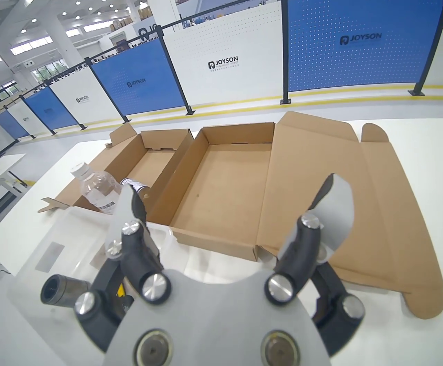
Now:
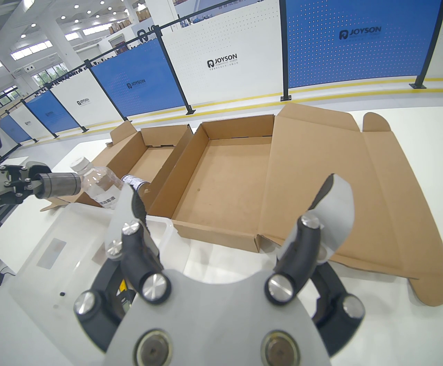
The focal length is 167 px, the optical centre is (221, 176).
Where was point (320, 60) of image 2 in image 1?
[320, 65]
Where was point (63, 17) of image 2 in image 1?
[64, 13]
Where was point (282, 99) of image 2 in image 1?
[282, 102]
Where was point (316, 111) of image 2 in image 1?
[316, 120]
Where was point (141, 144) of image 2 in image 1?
[141, 147]
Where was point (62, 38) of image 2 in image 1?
[62, 34]
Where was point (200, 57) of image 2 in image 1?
[201, 58]
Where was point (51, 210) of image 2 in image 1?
[49, 211]
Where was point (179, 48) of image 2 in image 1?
[180, 49]
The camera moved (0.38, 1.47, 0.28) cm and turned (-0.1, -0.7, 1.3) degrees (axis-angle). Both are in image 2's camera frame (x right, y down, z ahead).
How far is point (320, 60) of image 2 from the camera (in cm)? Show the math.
Match in image 1: (320, 65)
Lens distortion: too large to triangulate
Estimated depth ≈ 178.5 cm
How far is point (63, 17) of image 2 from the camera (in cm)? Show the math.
Match in image 1: (64, 13)
Lens distortion: too large to triangulate
Estimated depth ≈ 326.5 cm
